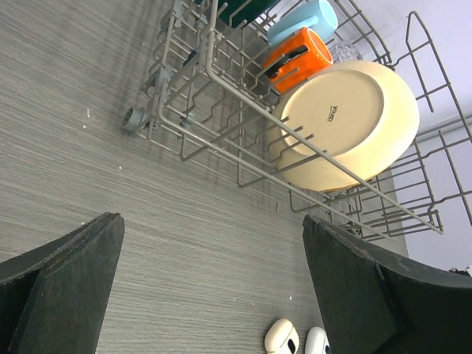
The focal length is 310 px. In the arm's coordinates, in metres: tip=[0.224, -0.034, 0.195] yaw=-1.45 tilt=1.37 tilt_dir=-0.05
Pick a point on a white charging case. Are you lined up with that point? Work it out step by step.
White charging case: at (280, 340)
Going straight down, the gripper lands at: (79, 266)
Error right in the image ≈ 0.247 m
Error up in the image ≈ -0.068 m
Image right, in the arm's axes = (cos(yaw), sin(yaw)) = (cos(-1.45), sin(-1.45)) = (0.121, -0.993)
Image up, in the arm's axes = (-sin(yaw), cos(yaw)) = (0.993, 0.121)
Move = error right × image right + error up × image up = 0.247 × (0.121, -0.993) + (-0.068) × (0.993, 0.121) = (-0.038, -0.253) m
Goal = tip + move = (0.224, -0.034) + (-0.038, -0.253) = (0.186, -0.287) m
Length of the move = √((-0.038)² + (-0.253)²) = 0.256 m
Lined up (within 0.02 m)? 0.256 ≥ 0.02, so no
